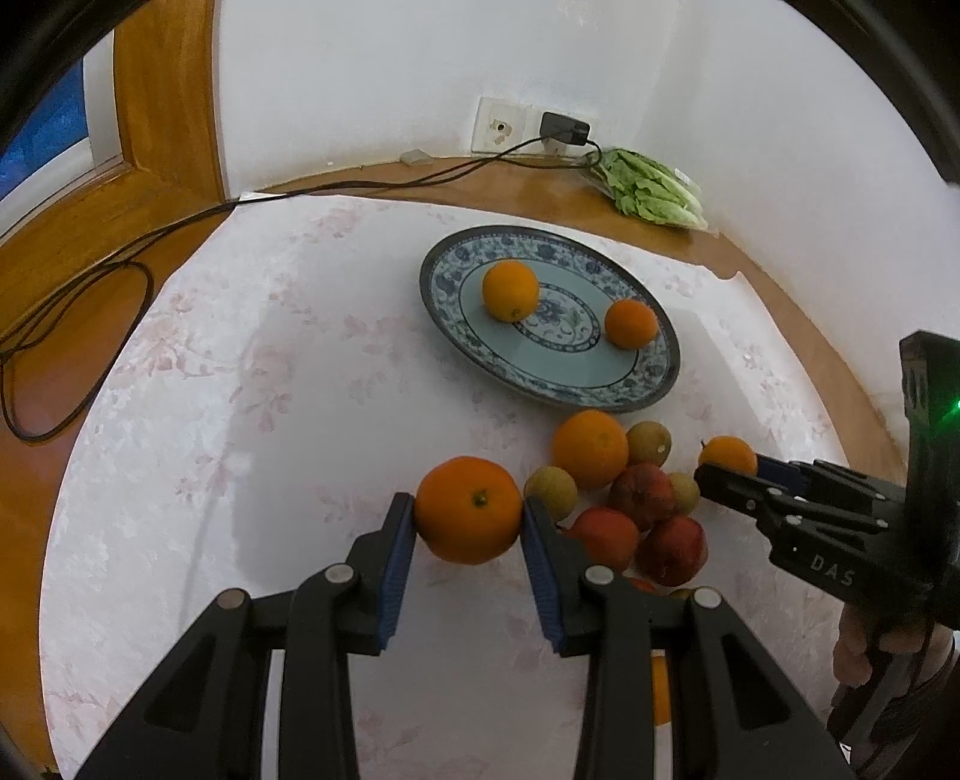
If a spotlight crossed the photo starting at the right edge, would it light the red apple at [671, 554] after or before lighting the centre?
Before.
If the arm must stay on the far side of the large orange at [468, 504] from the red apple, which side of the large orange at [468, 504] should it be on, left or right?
Left.
